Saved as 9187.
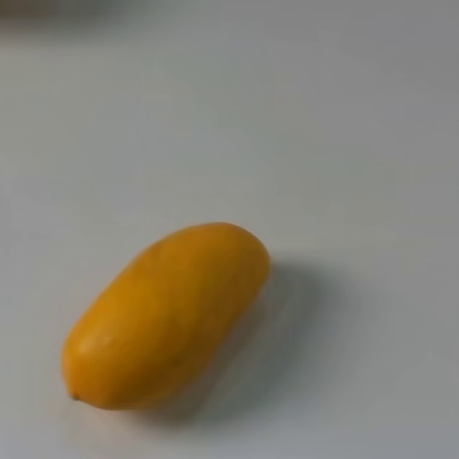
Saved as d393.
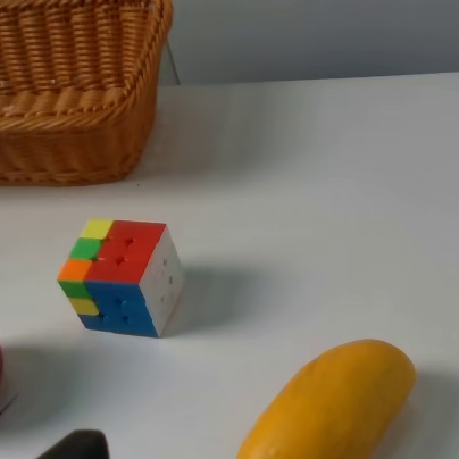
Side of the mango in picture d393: right.
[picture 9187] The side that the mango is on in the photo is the left.
